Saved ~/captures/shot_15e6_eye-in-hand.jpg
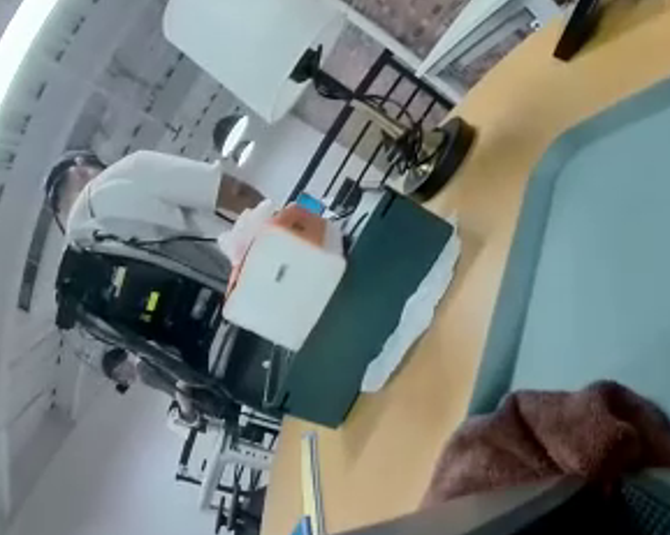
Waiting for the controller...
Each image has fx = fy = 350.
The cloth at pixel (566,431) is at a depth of 8.8 centimeters.
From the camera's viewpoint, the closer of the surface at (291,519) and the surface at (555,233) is the surface at (555,233).
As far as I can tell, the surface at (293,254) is 28.7 centimeters from the camera.
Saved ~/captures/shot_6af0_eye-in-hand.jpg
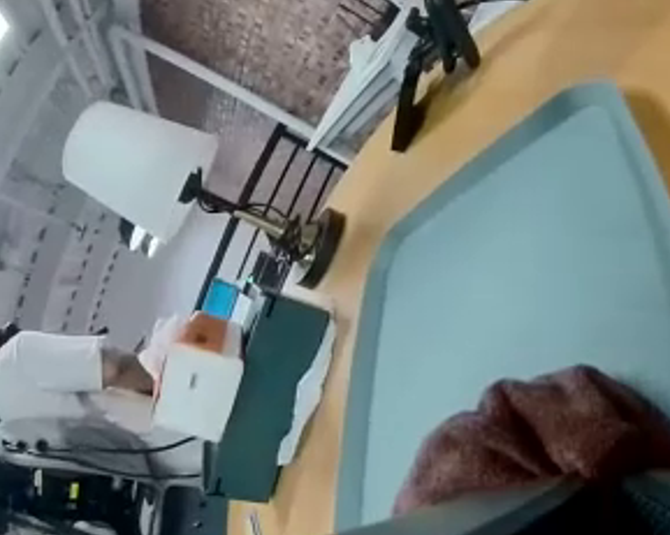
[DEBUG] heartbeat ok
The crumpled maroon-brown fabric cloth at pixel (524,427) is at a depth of 10.0 centimeters.
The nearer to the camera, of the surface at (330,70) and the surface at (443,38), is the surface at (443,38).
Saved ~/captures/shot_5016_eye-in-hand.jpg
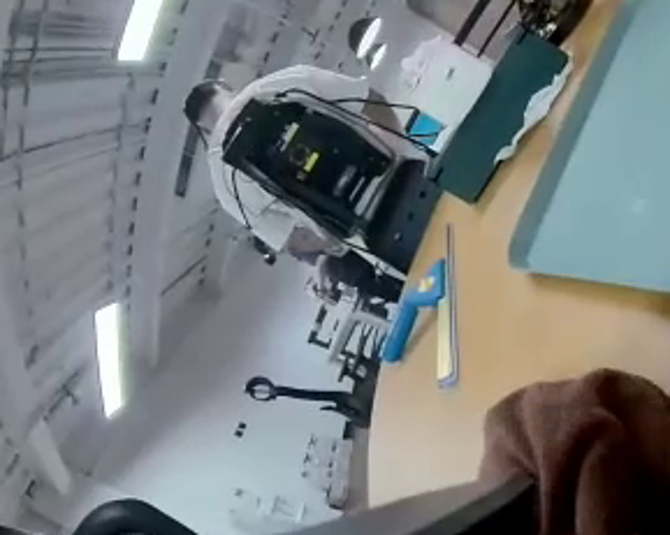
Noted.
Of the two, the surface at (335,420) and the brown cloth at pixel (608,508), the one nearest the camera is the brown cloth at pixel (608,508).
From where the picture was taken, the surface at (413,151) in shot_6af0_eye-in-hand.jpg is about 40.3 centimeters away.
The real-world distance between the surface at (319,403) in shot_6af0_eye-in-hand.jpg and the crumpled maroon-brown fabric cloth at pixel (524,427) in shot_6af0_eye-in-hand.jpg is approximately 27.6 centimeters.
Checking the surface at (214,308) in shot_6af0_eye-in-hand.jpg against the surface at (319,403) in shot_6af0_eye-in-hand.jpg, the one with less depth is the surface at (319,403) in shot_6af0_eye-in-hand.jpg.
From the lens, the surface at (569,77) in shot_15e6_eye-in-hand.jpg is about 26.4 centimeters away.
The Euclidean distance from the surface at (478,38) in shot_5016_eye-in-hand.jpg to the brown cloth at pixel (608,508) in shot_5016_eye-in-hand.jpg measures 374.0 centimeters.
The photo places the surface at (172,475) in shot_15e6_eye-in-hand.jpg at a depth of 311.1 centimeters.
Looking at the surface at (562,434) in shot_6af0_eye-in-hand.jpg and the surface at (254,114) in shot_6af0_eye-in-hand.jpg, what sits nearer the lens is the surface at (562,434) in shot_6af0_eye-in-hand.jpg.
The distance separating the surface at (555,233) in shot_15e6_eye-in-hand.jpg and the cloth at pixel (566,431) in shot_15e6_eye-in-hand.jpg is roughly 13.8 centimeters.
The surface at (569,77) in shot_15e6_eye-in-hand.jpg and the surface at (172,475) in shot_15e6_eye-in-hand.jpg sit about 396.6 centimeters from each other.
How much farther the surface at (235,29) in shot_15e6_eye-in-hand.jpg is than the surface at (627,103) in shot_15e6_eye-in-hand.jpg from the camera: 21.6 centimeters.
